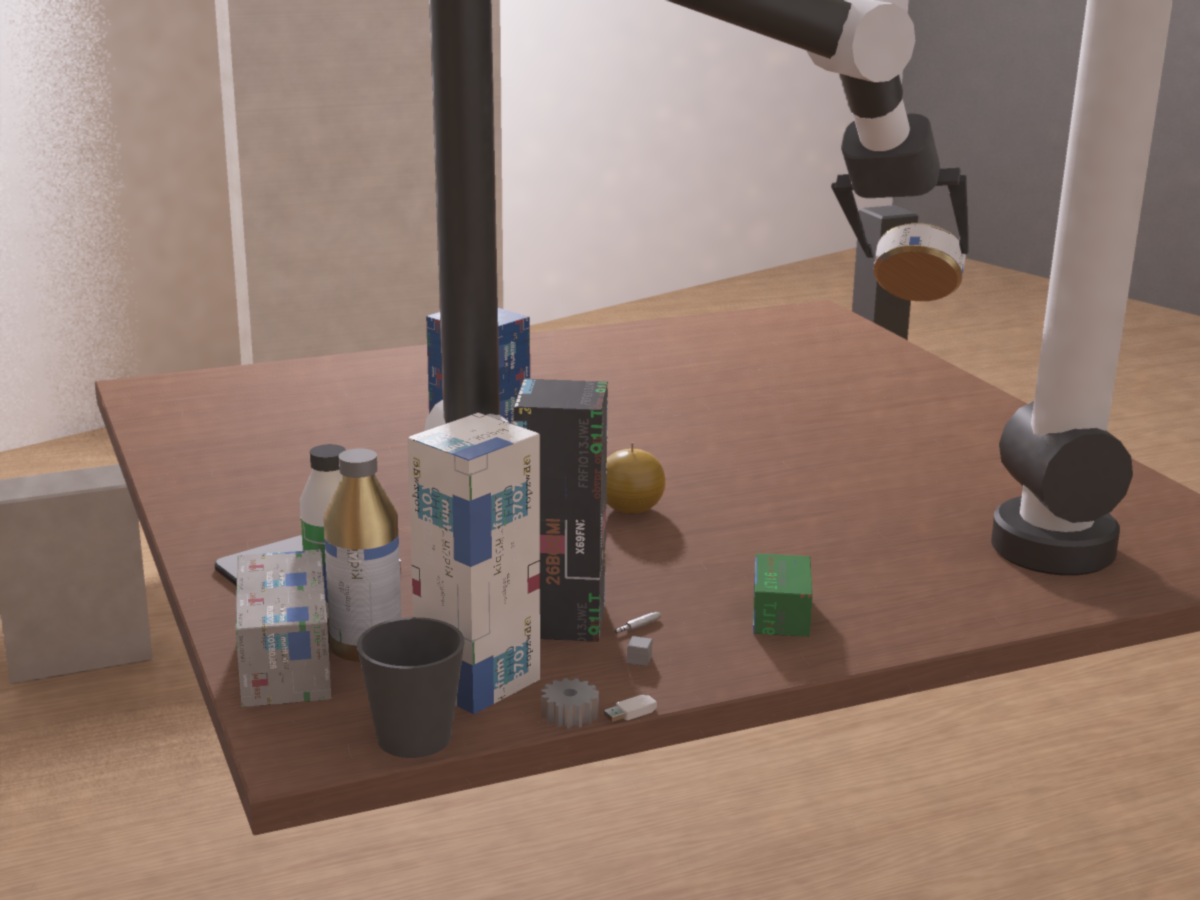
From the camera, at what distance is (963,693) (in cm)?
260.2

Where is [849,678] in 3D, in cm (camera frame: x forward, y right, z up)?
(130.0, 20.1, -18.4)

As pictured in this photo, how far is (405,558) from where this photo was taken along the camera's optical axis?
4.901 ft

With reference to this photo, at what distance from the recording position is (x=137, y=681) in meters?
2.604

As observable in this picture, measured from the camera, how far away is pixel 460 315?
133.0cm

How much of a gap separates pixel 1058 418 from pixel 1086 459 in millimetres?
44

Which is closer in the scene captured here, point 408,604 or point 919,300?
point 408,604

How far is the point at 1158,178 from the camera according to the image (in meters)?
4.594

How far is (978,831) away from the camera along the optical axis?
224.8cm

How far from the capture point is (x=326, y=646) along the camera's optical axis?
4.060ft

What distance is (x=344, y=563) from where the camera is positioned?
1.281 m

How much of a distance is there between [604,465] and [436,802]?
43.65 inches

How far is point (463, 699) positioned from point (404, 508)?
15.56 inches

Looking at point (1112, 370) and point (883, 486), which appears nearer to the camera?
point (1112, 370)

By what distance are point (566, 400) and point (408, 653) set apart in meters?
0.239

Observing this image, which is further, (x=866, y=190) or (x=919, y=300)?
(x=919, y=300)

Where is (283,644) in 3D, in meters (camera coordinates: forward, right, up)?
(1.230, -0.241, -0.148)
